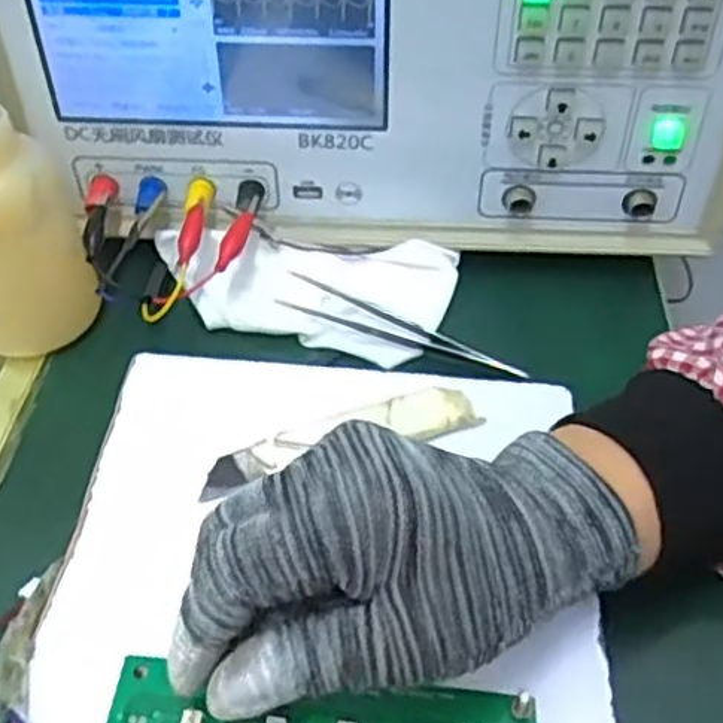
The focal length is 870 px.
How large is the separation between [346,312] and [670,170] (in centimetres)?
16.9

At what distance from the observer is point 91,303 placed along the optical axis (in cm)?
40.5

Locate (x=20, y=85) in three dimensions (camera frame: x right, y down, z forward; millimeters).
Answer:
(-160, -129, 396)

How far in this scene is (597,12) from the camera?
0.35m

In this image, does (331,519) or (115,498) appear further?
(115,498)

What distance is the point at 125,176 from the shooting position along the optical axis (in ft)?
1.41

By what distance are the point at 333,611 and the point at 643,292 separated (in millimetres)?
260

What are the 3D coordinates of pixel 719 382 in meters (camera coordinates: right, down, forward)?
(0.133, 0.007, 0.328)

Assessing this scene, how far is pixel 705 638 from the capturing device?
1.099ft

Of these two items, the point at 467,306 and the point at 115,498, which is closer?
the point at 115,498

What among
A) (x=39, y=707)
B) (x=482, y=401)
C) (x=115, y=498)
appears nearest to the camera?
(x=39, y=707)

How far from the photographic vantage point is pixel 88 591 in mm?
320

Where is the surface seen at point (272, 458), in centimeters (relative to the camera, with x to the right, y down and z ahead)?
(-3.6, 3.7, 35.3)

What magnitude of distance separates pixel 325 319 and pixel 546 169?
0.420 feet

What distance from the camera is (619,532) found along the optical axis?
291 millimetres

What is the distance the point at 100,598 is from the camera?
319 mm

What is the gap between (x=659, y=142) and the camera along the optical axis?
0.40 meters

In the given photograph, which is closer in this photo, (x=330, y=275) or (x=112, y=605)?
(x=112, y=605)

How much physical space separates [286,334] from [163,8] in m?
0.16

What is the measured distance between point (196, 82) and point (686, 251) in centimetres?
25.5

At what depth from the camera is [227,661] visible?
0.26 metres

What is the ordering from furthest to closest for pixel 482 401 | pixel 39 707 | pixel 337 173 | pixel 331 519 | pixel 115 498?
pixel 337 173 > pixel 482 401 > pixel 115 498 > pixel 39 707 > pixel 331 519

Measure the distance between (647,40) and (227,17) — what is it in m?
0.18
